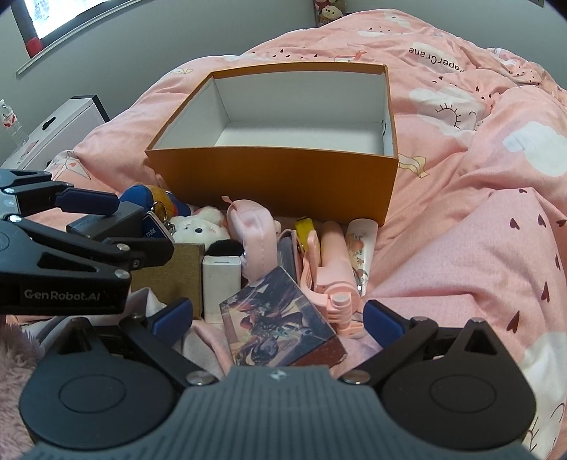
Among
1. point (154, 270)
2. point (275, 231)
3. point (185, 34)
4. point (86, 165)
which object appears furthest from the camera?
point (185, 34)

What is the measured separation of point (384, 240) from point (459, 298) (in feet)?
0.527

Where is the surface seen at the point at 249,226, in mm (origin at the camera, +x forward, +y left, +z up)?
(230, 26, 11)

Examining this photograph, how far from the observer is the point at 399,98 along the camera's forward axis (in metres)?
0.416

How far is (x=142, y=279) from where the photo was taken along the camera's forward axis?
195 mm

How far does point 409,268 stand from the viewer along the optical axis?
0.203 metres

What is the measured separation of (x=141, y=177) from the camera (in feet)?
1.130

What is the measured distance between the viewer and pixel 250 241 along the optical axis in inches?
8.46

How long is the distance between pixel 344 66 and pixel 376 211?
0.234m

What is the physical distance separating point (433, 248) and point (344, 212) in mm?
132

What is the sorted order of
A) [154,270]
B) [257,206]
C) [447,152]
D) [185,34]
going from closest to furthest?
1. [154,270]
2. [257,206]
3. [447,152]
4. [185,34]

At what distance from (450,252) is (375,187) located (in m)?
0.108

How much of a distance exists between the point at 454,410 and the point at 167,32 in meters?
1.732

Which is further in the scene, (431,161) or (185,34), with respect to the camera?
(185,34)

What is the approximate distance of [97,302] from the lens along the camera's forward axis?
0.089 metres

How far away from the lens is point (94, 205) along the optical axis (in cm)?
17.6

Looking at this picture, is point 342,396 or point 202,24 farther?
point 202,24

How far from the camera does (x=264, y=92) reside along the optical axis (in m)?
0.418

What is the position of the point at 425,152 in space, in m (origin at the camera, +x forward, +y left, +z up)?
(0.355, -0.227, 0.135)

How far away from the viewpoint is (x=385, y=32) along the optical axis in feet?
2.460

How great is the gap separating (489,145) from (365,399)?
436 mm

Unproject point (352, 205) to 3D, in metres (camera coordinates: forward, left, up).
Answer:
(0.298, -0.084, 0.039)

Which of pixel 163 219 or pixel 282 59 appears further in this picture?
pixel 282 59
